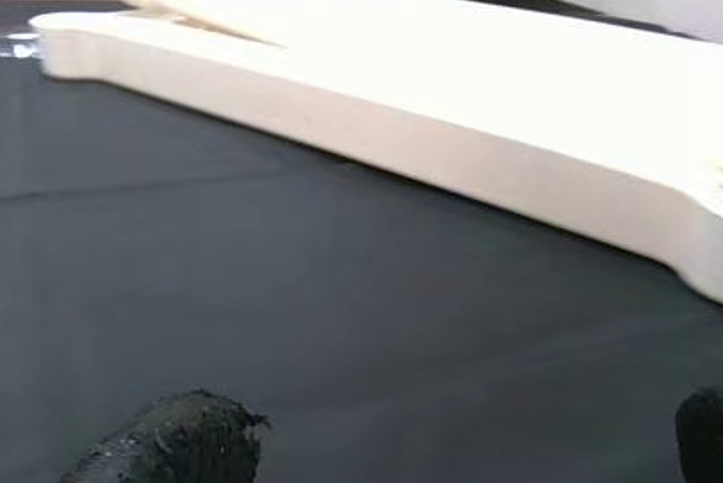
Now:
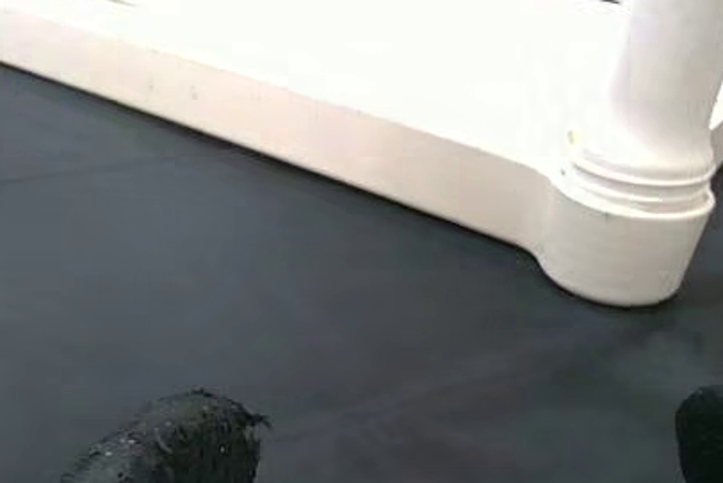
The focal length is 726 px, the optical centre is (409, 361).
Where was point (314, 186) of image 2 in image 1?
[456, 205]
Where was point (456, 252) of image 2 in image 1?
[599, 265]
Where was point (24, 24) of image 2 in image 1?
[178, 62]
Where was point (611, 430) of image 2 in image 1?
out of view
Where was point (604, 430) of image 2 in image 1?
out of view
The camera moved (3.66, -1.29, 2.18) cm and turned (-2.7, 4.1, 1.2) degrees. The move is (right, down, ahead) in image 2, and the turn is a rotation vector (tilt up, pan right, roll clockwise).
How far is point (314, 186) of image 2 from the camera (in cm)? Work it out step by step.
Same point in image 1: (456, 205)
Lens distortion: small
Corrected for the turn = (456, 205) rotated by (2.7, -4.1, -1.2) degrees = (401, 169)
Disparity in x = 401 - 314 = 87 px
Pixels from centre = 401 - 409 = -8 px
Depth = (focal length · move right - pixels from centre · move ahead) / disparity = (726 · 3.66 - (-8) · 2.18) / 87 = (2657.16 - (-17.44)) / 87 = 2674.6 / 87 = 30.7 cm
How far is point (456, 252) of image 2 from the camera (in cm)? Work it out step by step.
Same point in image 1: (599, 265)
Lens distortion: small
Corrected for the turn = (599, 265) rotated by (2.7, -4.1, -1.2) degrees = (543, 228)
Disparity in x = 543 - 456 = 87 px
Pixels from centre = 543 - 409 = 134 px
Depth = (focal length · move right - pixels from centre · move ahead) / disparity = (726 · 3.66 - 134 · 2.18) / 87 = (2657.16 - 292.12) / 87 = 2365.04 / 87 = 27.2 cm
